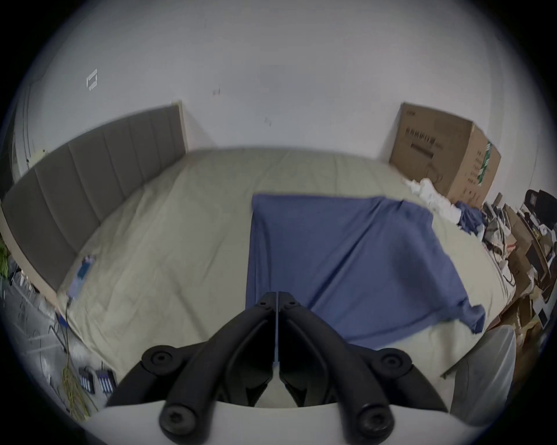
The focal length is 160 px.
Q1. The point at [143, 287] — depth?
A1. 25 cm

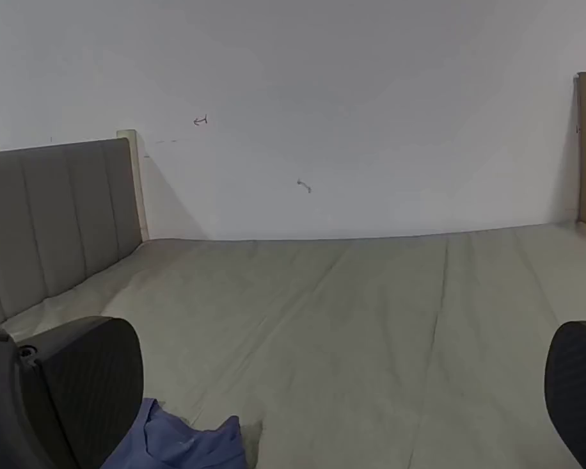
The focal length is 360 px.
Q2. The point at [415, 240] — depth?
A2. 104 cm

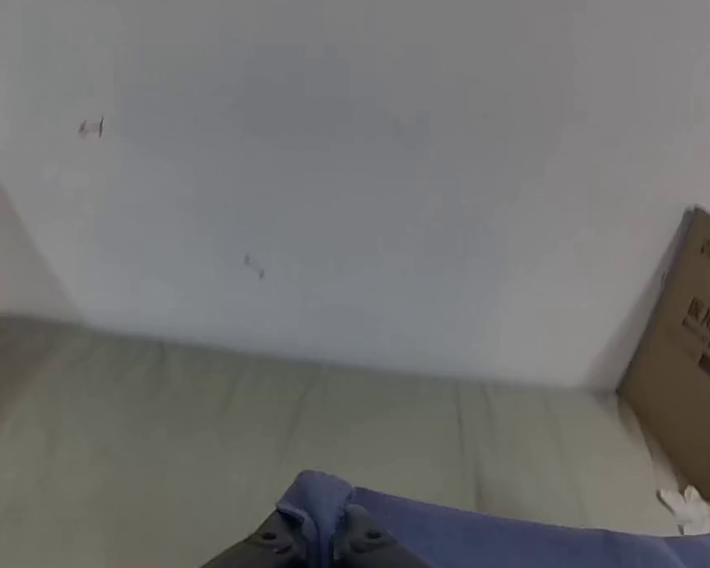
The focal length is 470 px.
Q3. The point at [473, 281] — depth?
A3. 92 cm

